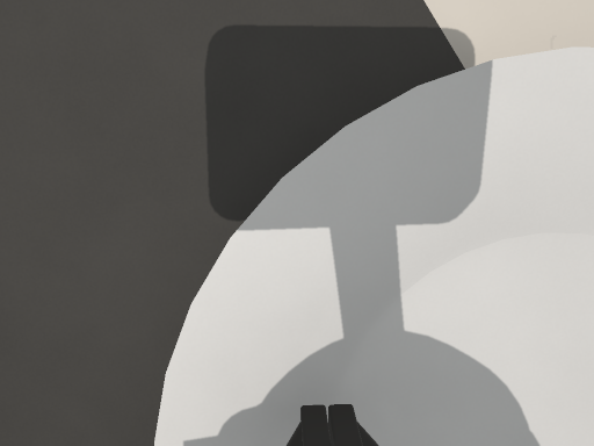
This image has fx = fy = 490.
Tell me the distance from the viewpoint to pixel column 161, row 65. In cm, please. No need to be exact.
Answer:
Maybe 13 centimetres.
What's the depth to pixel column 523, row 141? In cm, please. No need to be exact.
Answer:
Roughly 13 centimetres.
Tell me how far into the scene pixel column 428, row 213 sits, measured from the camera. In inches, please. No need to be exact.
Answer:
Close to 5 inches.
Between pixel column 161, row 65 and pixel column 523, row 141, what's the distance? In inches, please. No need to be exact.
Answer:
roughly 4 inches
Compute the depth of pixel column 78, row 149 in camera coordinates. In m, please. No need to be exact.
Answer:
Somewhere near 0.13 metres.
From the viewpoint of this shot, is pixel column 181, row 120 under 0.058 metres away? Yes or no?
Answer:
No
